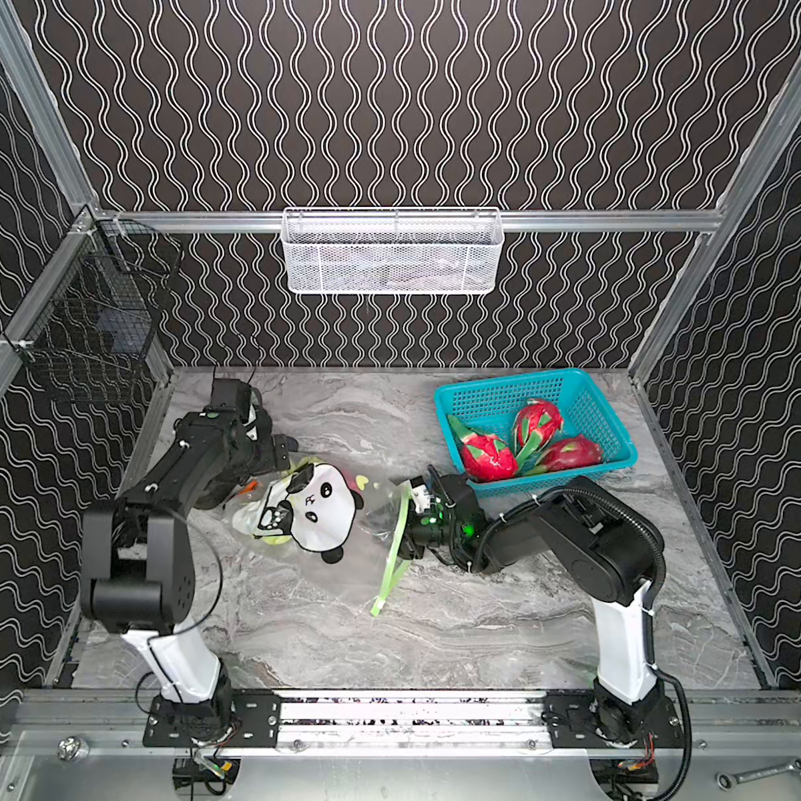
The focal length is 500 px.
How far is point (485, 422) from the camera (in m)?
1.13
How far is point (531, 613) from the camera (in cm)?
86.9
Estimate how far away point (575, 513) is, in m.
0.62
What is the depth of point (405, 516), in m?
0.82
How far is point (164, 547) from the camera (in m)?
0.48
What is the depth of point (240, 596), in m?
0.89
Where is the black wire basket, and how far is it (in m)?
(101, 318), 0.927 m
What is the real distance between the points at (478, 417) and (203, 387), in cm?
65.6
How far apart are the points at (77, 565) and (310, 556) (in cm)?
44.4
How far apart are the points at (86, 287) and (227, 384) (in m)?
0.43
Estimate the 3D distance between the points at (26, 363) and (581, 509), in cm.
80.0
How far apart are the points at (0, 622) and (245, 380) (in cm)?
66.7
